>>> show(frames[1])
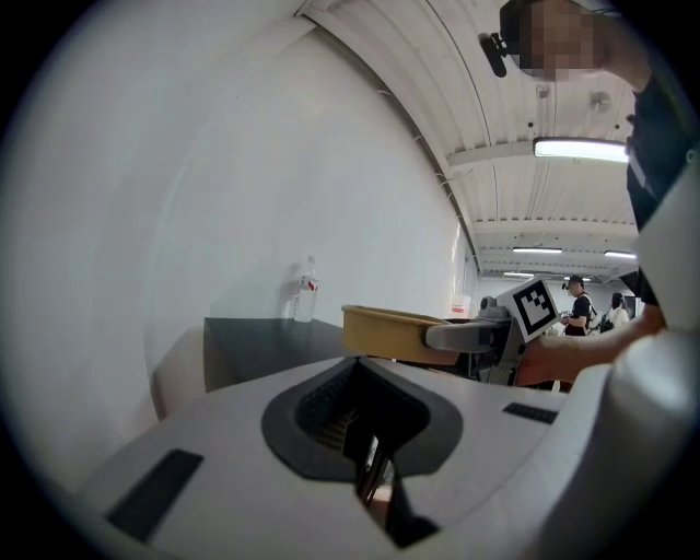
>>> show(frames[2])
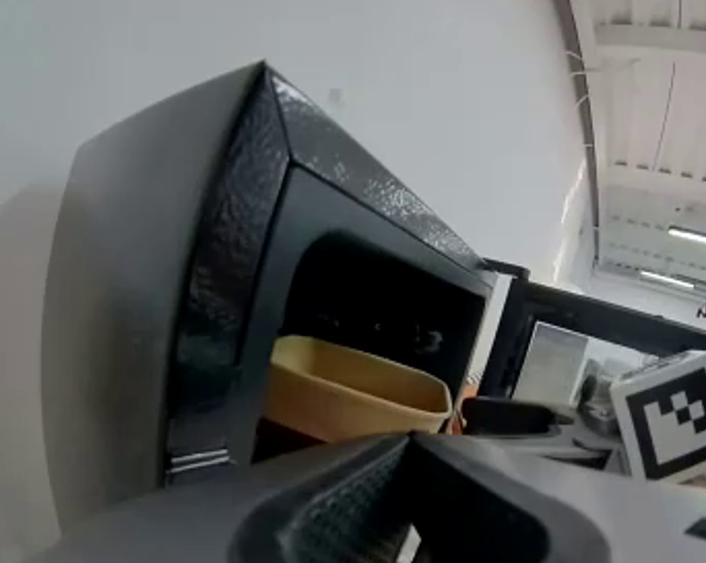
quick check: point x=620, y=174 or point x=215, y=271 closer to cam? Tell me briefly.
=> Point x=215, y=271 is nearer.
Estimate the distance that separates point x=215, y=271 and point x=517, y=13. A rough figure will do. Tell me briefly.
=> Close to 1518 mm.
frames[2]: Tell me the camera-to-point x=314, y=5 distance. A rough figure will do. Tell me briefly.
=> It's about 438 mm away.
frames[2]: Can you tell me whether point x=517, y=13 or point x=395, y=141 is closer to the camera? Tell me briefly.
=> Point x=395, y=141 is nearer the lens.
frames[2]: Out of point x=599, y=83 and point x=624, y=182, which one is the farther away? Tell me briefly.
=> Looks like point x=624, y=182.
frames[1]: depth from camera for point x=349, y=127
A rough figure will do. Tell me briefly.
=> 709 mm.
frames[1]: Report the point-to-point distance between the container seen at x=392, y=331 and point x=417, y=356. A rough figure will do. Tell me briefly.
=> I'd say 42 mm.
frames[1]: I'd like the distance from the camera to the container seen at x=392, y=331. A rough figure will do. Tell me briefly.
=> That's 175 mm.
